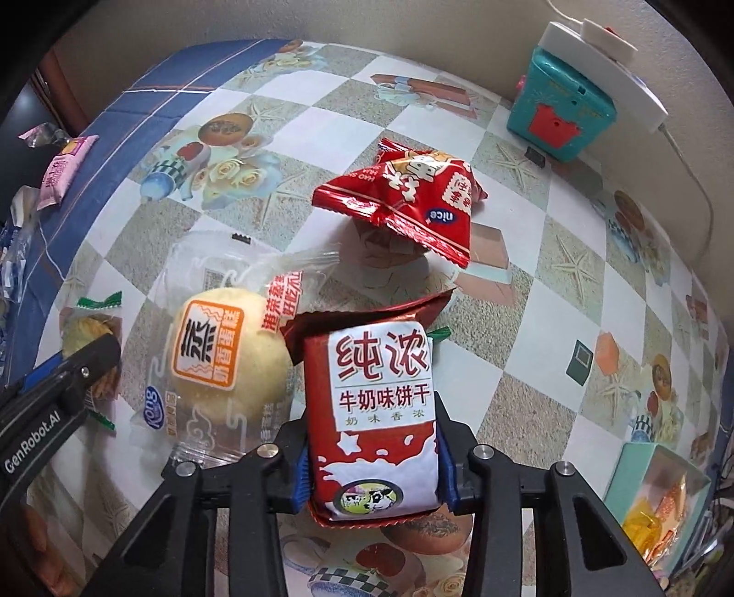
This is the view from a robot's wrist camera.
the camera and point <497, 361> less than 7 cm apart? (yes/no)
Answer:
No
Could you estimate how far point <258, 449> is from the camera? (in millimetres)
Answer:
76 mm, roughly.
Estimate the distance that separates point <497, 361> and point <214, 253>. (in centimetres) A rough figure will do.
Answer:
I'd say 15 cm.
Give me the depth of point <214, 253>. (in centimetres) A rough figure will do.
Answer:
I'd say 11 cm.
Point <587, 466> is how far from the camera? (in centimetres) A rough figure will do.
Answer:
Roughly 13 cm from the viewpoint.
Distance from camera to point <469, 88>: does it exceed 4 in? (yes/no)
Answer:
Yes
